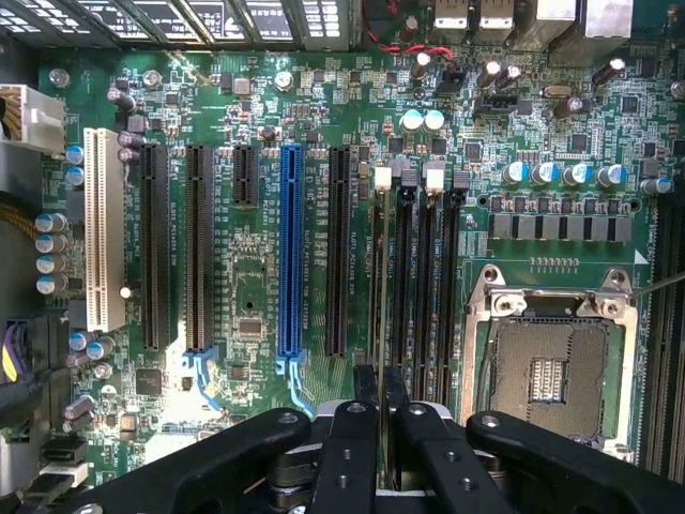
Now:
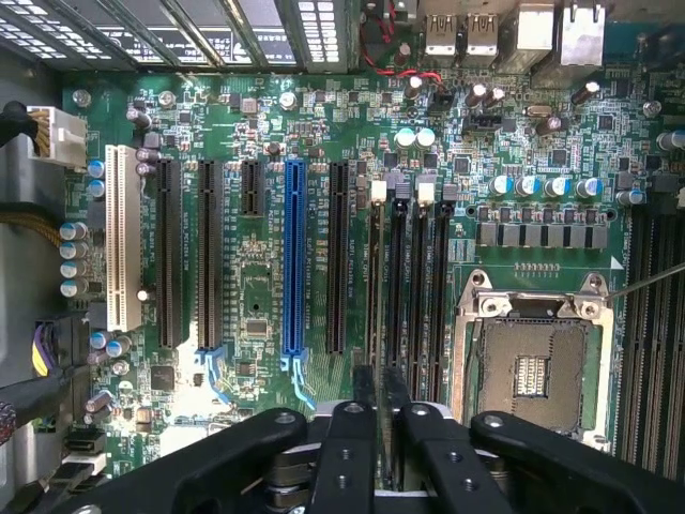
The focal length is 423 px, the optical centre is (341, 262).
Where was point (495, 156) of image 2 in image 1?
[509, 142]
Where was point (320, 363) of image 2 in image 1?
[319, 366]
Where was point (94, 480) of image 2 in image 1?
[75, 492]
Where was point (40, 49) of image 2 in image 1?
[10, 21]
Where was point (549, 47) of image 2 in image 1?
[572, 18]
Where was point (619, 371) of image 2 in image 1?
[643, 374]
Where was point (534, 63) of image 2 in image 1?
[553, 38]
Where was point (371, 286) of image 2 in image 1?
[375, 282]
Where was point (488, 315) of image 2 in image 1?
[501, 314]
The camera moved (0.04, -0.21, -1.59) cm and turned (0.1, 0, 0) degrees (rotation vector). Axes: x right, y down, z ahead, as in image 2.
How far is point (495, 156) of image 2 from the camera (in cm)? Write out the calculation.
Same point in image 1: (509, 142)
Lens distortion: small
Without the rotation = (509, 142) rotated by (-0.1, 0, 0) degrees = (509, 143)
Disparity in x = 509 - 495 = 14 px
Pixels from centre = 509 - 341 = 168 px
Depth = (focal length * move right - pixels from centre * move ahead) / disparity = (423 * 0.04 - 168 * (-1.59)) / 14 = (16.92 - (-267.12)) / 14 = 284.04 / 14 = 20.3 cm
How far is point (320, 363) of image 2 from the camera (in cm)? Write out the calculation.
Same point in image 1: (319, 366)
Lens distortion: small
Without the rotation = (319, 366) rotated by (-0.1, 0, 0) degrees = (319, 367)
Disparity in y = 367 - 363 = 4 px, too small to triangulate
Depth by eye ~ 20.6 cm
